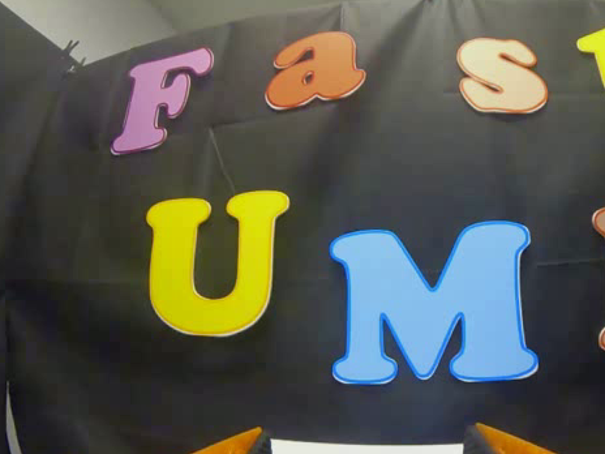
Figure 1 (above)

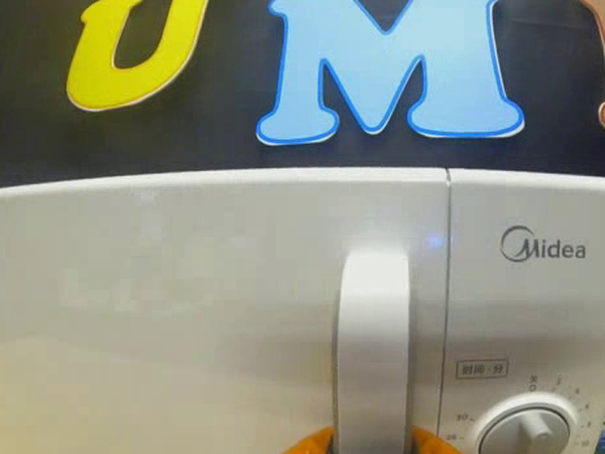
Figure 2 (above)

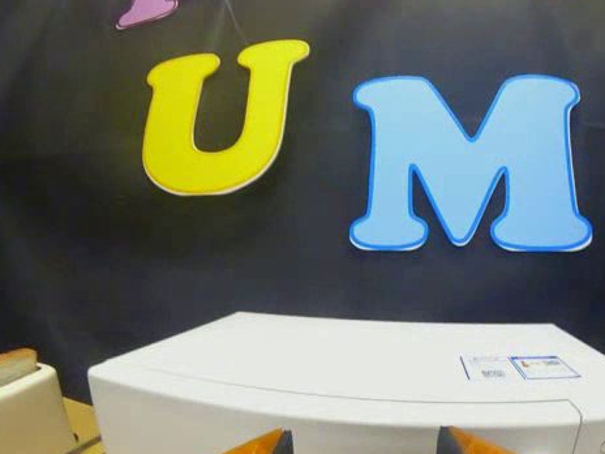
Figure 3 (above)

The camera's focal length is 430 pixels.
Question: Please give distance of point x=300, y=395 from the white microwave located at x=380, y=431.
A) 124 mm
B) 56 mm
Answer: B) 56 mm

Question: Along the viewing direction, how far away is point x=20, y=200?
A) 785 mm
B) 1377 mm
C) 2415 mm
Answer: A) 785 mm

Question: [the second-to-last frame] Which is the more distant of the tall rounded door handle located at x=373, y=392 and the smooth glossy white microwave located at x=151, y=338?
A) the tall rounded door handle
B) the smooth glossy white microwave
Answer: B) the smooth glossy white microwave

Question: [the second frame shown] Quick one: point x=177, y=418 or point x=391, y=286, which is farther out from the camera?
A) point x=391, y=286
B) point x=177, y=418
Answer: B) point x=177, y=418

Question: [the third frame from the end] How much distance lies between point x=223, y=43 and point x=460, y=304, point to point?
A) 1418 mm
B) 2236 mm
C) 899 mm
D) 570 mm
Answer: C) 899 mm

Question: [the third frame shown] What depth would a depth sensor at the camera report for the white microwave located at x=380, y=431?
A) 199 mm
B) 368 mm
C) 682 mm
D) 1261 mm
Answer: A) 199 mm

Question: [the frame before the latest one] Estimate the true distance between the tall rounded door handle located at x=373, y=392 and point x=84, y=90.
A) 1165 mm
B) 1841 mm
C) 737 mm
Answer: C) 737 mm

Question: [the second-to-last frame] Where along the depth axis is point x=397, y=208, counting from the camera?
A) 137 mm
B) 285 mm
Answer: A) 137 mm

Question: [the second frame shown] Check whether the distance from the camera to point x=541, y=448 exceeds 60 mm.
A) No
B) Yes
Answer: B) Yes

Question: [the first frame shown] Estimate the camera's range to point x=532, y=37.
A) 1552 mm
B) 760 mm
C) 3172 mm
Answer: B) 760 mm

